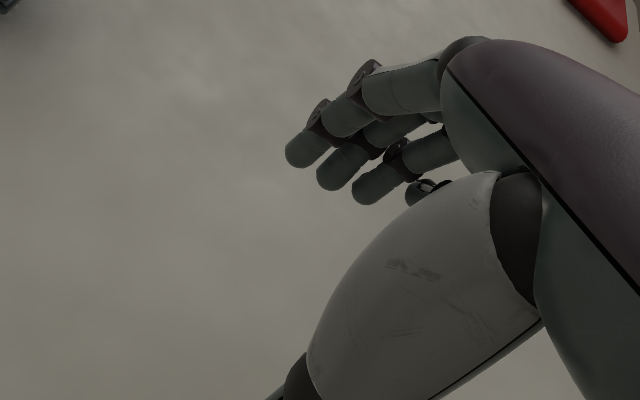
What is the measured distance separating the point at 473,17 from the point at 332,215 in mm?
370

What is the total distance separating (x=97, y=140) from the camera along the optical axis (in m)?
0.32

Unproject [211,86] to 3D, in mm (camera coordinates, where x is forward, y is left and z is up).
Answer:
(384, 78, 82)

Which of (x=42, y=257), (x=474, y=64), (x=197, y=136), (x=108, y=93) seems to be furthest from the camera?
(x=197, y=136)

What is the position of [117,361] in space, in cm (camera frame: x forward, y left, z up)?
(28.2, 10.7, -8.5)

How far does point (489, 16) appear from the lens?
65.6cm

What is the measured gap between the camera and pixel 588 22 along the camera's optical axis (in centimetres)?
82.7

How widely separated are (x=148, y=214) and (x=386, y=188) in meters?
0.16

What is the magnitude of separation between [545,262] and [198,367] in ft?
0.87

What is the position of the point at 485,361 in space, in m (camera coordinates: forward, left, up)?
(0.088, -0.027, -0.027)

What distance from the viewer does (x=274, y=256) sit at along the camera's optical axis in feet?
1.18

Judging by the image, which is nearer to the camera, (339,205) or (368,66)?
(368,66)

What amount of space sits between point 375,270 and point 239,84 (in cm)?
33.0

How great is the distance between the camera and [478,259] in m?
0.08

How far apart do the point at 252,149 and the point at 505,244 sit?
0.32 meters

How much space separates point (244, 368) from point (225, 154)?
5.62 inches

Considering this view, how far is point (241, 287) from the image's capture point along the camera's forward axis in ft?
1.11

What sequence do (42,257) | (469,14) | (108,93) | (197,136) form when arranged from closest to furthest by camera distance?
1. (42,257)
2. (108,93)
3. (197,136)
4. (469,14)

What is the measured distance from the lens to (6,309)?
0.26m

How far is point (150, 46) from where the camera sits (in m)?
0.37

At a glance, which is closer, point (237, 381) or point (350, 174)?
point (350, 174)

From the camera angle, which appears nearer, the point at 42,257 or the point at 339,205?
the point at 42,257

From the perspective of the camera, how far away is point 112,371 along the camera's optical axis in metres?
0.28
